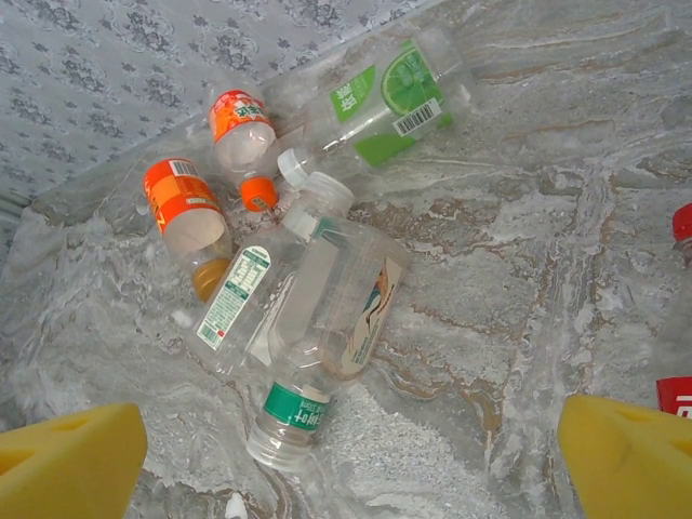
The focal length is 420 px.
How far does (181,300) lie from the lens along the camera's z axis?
419 mm

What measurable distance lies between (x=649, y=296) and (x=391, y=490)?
18.5cm

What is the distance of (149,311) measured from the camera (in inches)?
17.23

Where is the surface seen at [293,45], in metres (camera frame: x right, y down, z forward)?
(-0.059, -0.234, 0.460)

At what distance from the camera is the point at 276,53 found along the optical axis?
46.8cm

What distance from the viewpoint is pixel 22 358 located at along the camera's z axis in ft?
1.762

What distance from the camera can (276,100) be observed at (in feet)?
1.490

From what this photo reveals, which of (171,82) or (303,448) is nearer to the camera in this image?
(303,448)

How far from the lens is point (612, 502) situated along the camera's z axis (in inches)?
3.04

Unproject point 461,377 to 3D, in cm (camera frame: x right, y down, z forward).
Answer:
(7.0, 7.3, 26.1)

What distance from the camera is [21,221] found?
692mm

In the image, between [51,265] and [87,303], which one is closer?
[87,303]

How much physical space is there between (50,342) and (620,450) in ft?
2.001

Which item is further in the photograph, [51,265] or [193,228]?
[51,265]

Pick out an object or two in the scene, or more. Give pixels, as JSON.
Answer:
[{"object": "red cap", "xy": [683, 222]}, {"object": "red label", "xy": [676, 395]}]

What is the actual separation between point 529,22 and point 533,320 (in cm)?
23.5

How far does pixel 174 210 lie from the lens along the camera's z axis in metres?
0.376

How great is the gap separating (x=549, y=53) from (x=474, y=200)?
0.410ft
